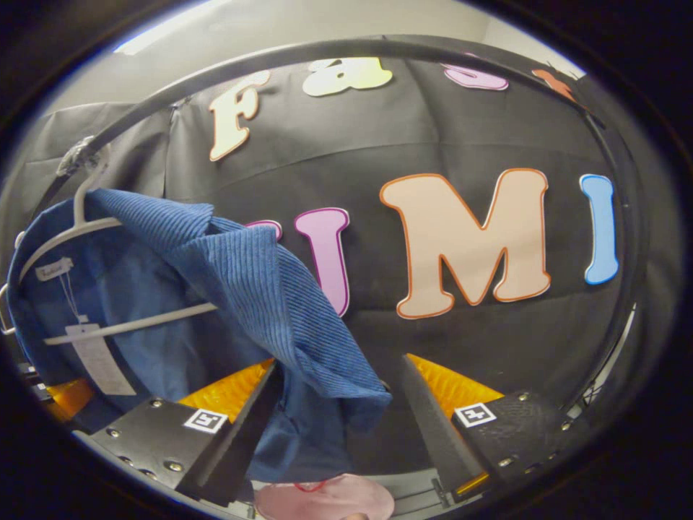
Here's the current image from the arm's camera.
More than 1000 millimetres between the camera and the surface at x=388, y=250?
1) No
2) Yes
1
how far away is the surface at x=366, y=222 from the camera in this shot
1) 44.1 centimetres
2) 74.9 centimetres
1
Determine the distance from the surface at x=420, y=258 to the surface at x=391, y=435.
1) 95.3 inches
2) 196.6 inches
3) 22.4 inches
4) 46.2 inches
3
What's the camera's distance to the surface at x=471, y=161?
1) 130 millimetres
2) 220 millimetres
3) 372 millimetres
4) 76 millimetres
3
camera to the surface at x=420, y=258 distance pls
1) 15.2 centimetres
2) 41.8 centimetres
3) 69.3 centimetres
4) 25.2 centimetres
2
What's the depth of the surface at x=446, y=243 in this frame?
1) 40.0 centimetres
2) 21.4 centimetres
1
